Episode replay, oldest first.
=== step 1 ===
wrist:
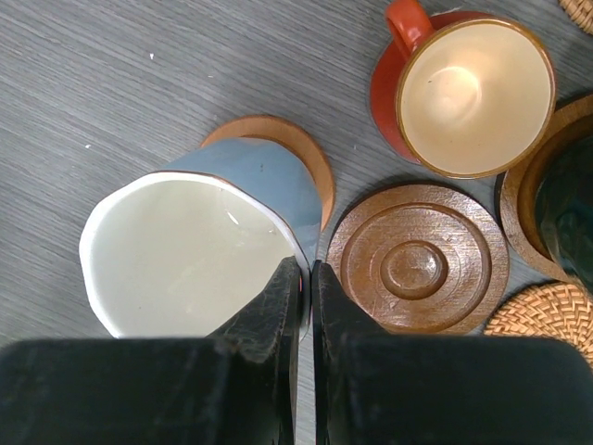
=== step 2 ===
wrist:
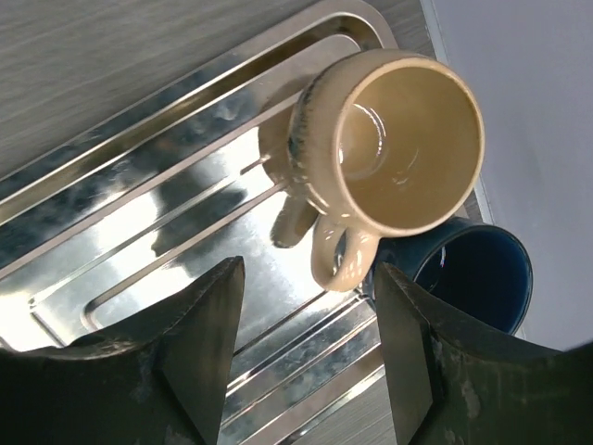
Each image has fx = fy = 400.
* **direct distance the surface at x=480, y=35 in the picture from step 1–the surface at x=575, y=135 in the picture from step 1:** 92 millimetres
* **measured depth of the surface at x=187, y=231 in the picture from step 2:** 261 millimetres
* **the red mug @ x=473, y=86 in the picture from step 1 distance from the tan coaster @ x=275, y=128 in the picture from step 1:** 109 millimetres
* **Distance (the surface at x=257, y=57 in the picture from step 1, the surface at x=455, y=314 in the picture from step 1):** 195 millimetres
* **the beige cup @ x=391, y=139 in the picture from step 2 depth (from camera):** 259 millimetres
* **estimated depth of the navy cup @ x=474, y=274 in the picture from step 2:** 273 millimetres
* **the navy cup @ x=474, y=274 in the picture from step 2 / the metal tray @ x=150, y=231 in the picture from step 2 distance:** 219 millimetres
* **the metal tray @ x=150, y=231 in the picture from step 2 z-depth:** 255 millimetres
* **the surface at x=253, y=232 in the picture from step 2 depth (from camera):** 273 millimetres
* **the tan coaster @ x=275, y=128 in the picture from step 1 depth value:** 231 millimetres
